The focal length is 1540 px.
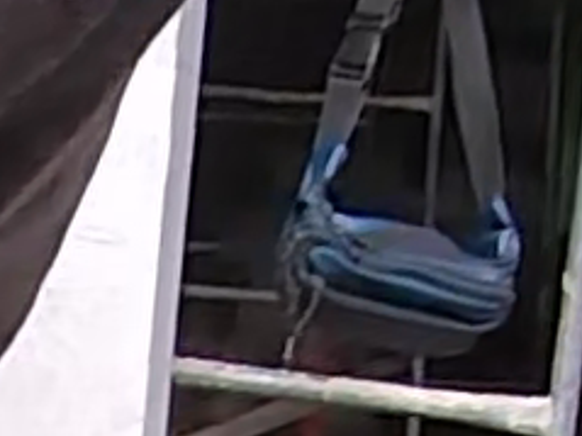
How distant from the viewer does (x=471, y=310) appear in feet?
4.443

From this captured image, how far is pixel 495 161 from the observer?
4.542 ft

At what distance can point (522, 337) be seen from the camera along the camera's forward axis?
144.2cm

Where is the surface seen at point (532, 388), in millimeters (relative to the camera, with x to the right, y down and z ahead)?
(219, 155, 1403)

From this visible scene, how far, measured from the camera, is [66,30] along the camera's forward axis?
0.816ft

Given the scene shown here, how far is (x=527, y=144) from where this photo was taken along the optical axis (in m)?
1.873

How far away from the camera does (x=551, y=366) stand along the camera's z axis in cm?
139.3

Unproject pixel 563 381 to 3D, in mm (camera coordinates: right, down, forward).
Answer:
(244, 146, 1384)

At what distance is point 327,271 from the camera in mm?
1300

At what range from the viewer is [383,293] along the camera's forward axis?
137.1cm

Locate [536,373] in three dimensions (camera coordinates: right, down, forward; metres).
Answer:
(0.224, 0.142, 1.408)

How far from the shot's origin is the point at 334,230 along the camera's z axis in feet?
4.241
